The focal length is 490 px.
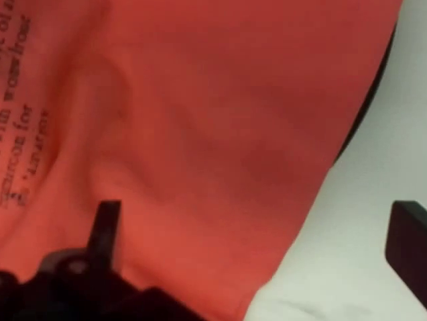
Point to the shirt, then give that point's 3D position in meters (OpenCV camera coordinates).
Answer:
[194,82], at (-0.009, -0.037, 0.233)

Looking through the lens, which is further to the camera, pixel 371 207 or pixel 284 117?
pixel 371 207

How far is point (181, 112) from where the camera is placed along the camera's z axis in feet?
0.768

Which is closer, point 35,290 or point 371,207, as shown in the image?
point 35,290

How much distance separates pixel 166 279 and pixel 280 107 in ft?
0.331

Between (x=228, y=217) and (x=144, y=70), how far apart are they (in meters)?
0.081

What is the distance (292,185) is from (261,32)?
70 mm

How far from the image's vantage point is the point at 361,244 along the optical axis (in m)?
0.259

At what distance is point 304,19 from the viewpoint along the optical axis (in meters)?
0.218

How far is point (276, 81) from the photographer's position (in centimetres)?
22.3

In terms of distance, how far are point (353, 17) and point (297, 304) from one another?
14.6 cm

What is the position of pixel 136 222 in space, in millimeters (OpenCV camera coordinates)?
(-36, 29, 228)

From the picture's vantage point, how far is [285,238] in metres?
0.230

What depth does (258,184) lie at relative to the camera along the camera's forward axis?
22.5 cm

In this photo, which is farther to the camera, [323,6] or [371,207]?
[371,207]

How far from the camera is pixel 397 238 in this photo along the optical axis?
0.527ft

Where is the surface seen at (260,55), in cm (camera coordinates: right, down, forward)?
(2.1, -4.7, 22.5)

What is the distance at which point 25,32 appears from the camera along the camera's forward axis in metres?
0.234
